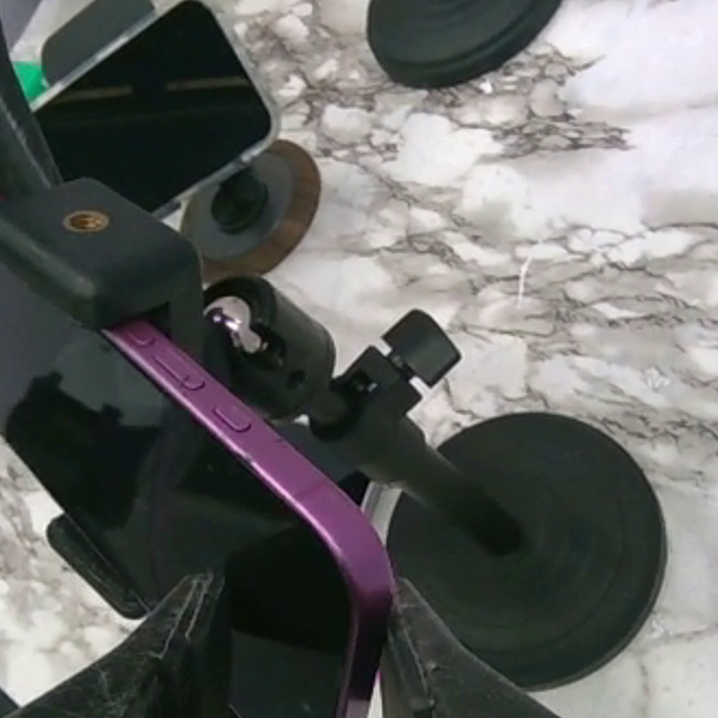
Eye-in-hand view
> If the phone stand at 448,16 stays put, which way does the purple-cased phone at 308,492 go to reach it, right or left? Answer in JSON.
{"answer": "right"}
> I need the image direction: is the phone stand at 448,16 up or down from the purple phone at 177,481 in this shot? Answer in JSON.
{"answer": "up"}
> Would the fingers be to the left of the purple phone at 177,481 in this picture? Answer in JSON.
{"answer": false}
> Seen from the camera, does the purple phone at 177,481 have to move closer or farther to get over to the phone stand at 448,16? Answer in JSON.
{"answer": "farther"}
